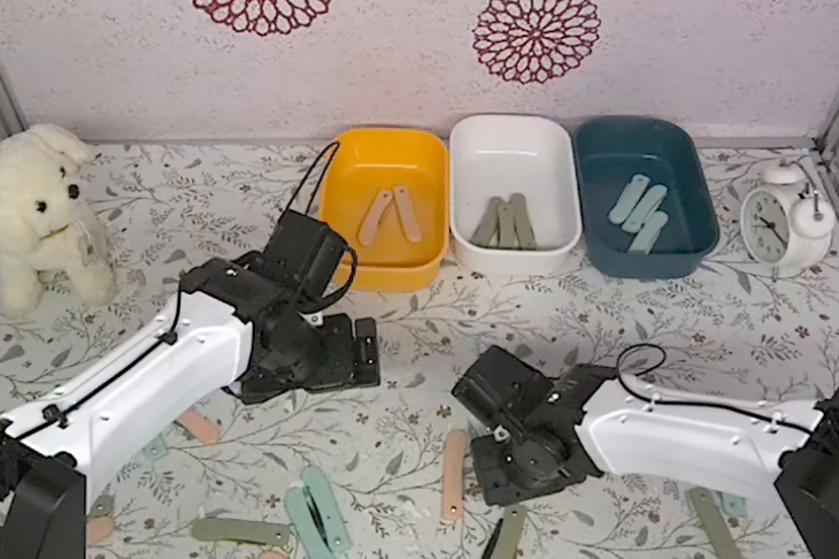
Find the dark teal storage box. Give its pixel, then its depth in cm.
(613, 153), 119.1 cm
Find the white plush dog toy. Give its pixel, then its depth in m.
(37, 217), 0.930 m
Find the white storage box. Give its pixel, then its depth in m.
(499, 154), 1.217 m
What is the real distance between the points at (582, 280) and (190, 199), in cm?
53.7
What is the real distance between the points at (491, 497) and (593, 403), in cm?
21.4
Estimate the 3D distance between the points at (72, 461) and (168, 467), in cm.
48.8
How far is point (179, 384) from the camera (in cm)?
55.8
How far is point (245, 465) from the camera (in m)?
0.93
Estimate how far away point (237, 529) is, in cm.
89.5
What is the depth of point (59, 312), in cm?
106.0
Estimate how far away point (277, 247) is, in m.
0.71
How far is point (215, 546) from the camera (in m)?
0.87
